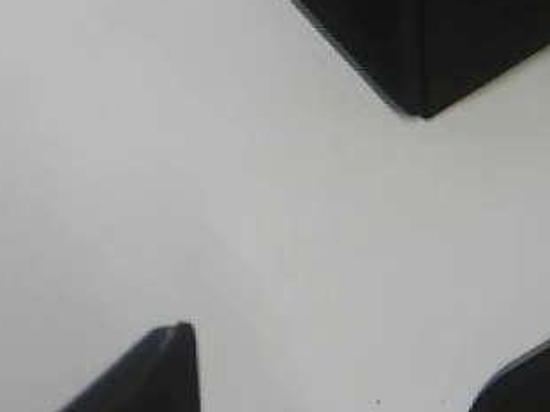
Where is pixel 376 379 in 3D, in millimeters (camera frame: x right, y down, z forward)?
(42, 72, 359)

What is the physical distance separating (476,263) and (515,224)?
27 mm

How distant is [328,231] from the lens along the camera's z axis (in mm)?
394

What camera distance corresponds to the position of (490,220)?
1.276 ft

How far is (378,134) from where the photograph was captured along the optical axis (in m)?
0.42

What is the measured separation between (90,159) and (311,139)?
0.340 ft

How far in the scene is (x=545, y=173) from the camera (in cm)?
39.9

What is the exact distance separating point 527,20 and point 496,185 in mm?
82

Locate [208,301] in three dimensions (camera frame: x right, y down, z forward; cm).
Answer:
(-2.8, 4.1, 38.0)

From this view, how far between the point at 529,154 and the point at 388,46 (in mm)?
87

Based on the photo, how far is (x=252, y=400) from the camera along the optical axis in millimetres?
358

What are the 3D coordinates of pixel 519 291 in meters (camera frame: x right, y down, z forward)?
(0.107, 0.038, 0.372)

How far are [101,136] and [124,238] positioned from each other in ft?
0.19

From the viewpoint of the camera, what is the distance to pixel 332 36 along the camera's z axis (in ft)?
1.45

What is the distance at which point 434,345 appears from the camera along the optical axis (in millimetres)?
364

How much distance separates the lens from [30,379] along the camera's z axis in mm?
367

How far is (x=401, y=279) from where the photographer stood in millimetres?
380

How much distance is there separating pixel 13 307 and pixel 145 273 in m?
0.06
